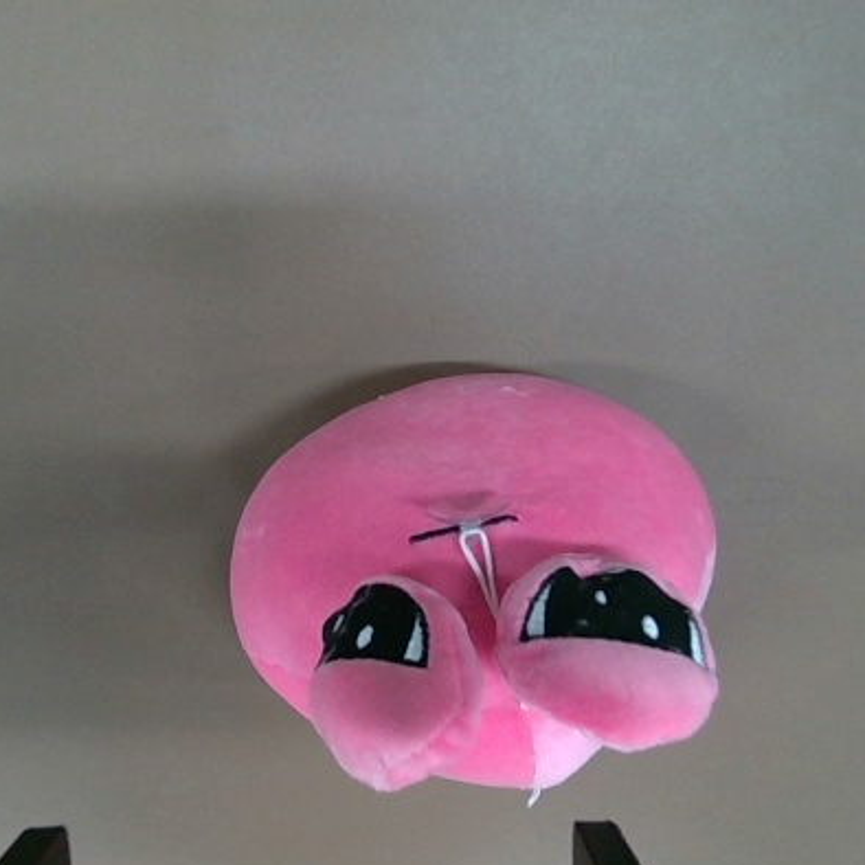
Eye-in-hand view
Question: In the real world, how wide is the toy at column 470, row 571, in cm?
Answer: Maybe 17.3 cm.

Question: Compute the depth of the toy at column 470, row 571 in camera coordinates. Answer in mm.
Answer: Somewhere near 258 mm.

